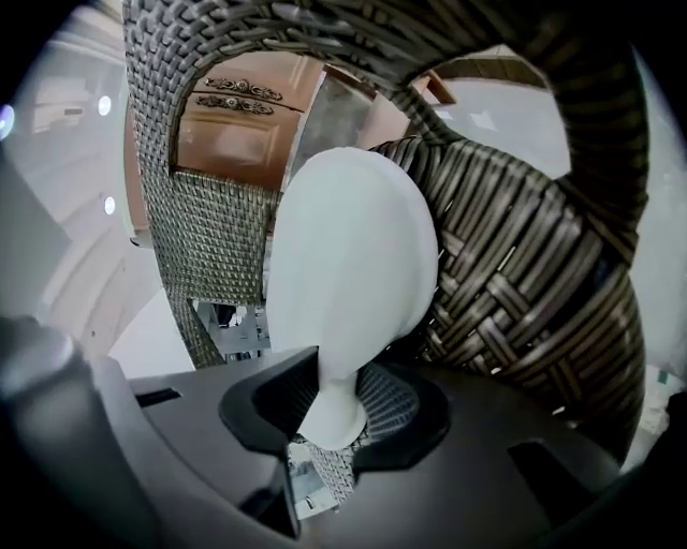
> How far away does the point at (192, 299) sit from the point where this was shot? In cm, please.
I'd estimate 28.2 centimeters.
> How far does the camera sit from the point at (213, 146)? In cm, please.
The point at (213, 146) sits about 19.9 centimeters away.
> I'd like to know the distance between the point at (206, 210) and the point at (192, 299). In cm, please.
21.2 centimeters
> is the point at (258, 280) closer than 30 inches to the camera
Yes
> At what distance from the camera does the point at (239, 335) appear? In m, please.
Roughly 0.780 meters from the viewpoint.
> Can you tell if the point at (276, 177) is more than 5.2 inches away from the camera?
Yes
